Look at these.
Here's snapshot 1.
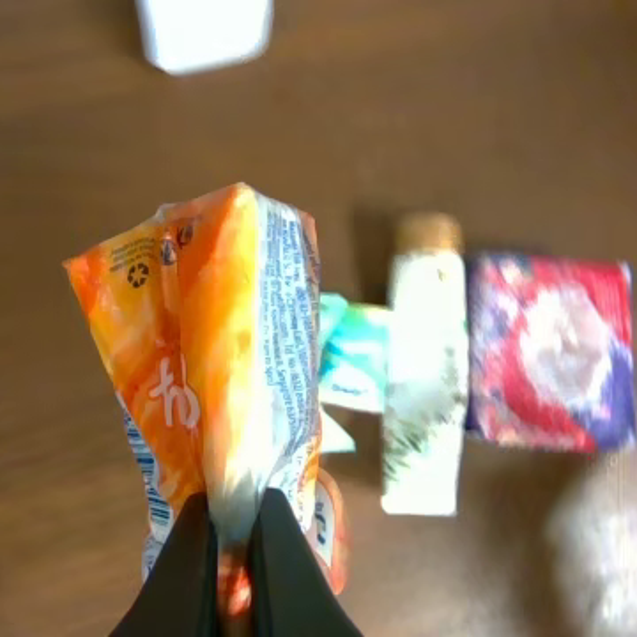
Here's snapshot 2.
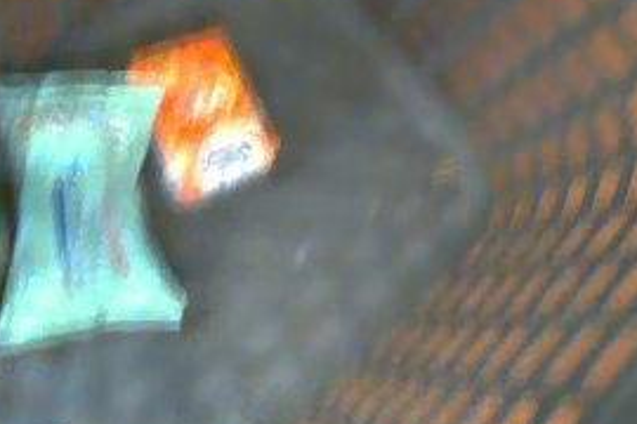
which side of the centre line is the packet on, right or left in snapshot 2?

left

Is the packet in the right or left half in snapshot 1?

right

